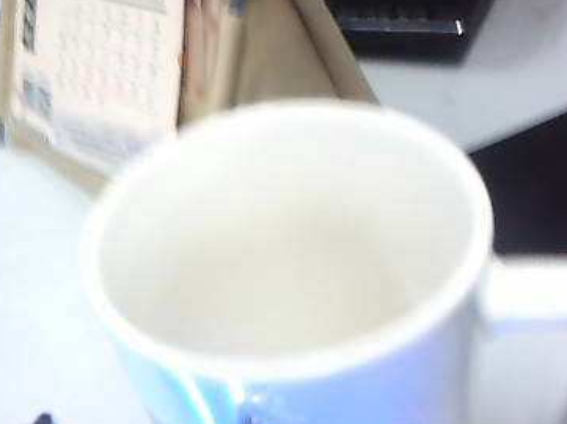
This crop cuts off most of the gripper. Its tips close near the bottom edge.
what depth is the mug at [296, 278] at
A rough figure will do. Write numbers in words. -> One hundred ninety-three millimetres
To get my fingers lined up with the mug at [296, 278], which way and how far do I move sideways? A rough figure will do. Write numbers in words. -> Right: thirty millimetres
